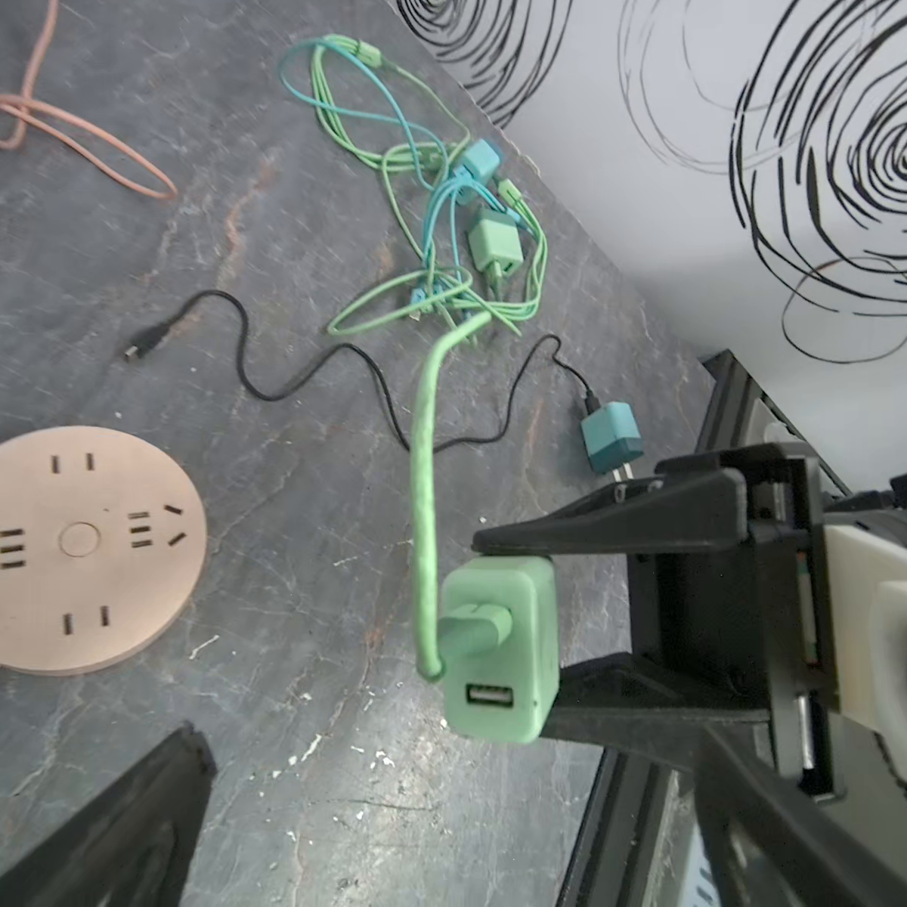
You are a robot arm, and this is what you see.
If a pointer moved straight across the picture from left to right, would it pass the disc before the green plug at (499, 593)? Answer: Yes
Which direction, right or left, is a sideways-moving arm going if it passes over the green plug before the disc? Answer: Left
